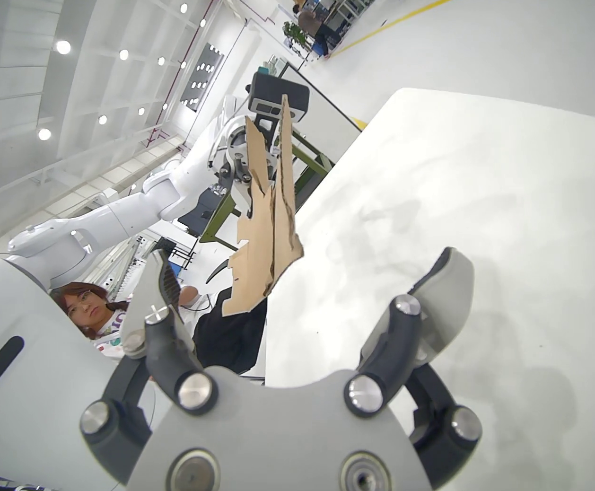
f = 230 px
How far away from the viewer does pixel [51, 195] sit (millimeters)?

Somewhere near 4383 millimeters.

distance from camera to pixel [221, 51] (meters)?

Depth: 5.321 meters.

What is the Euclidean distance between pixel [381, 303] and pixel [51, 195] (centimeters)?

It comes to 691.7 centimeters.

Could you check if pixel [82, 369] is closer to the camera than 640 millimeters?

Yes

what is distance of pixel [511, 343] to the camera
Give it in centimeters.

That's 18.5 centimeters.

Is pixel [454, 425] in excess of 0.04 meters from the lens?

Yes

